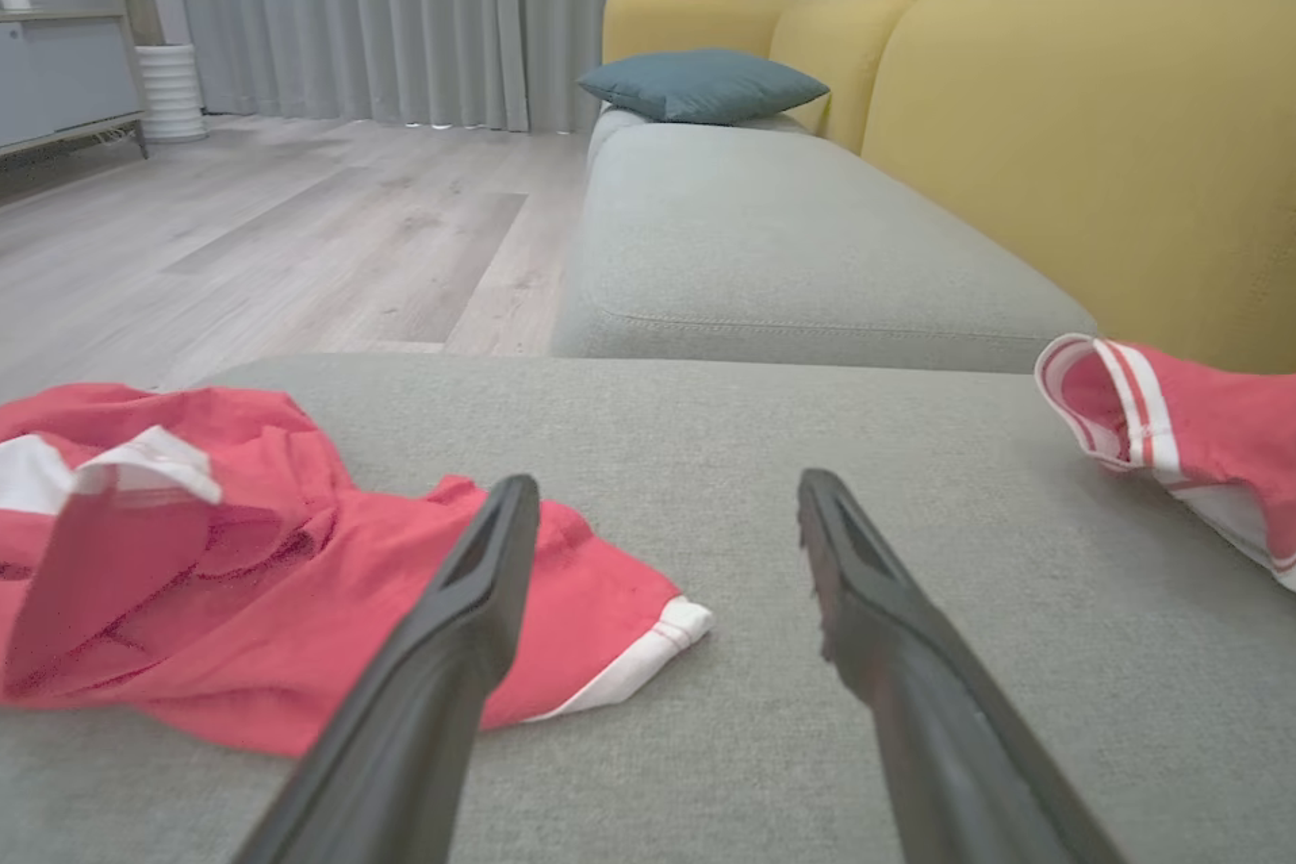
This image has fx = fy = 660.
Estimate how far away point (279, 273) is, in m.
1.53
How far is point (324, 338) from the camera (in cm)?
125.5
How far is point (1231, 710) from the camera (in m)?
0.22
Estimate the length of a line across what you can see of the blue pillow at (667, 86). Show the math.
Physical size: about 63.7 cm
Edges: (581, 86), (825, 86)
Apparent size = 825 - 581 = 244 px
